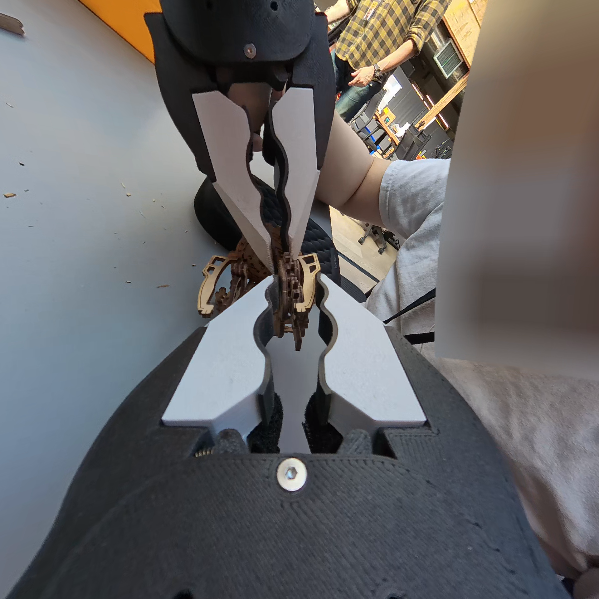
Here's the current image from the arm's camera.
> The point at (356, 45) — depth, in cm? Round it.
about 195 cm
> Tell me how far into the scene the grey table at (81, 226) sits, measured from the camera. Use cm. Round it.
about 15 cm
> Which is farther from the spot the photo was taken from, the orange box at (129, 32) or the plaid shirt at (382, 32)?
the plaid shirt
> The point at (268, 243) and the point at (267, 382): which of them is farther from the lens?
the point at (268, 243)
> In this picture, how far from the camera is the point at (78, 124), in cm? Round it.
about 19 cm
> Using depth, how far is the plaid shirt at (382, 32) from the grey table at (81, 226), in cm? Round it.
about 277 cm
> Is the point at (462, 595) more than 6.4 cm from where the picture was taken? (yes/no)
no
